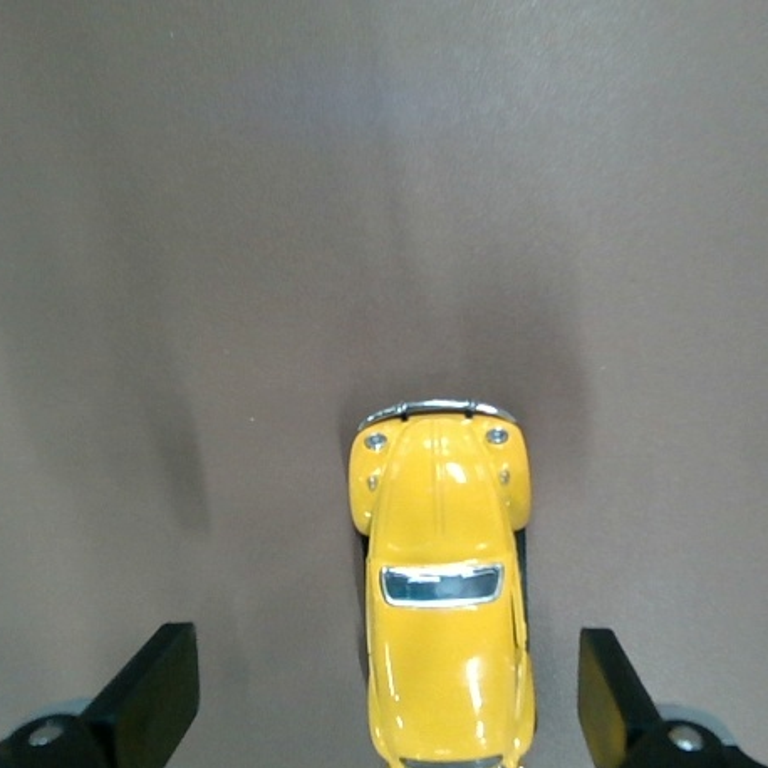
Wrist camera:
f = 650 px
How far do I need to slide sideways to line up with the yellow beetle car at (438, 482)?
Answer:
right by 0.011 meters
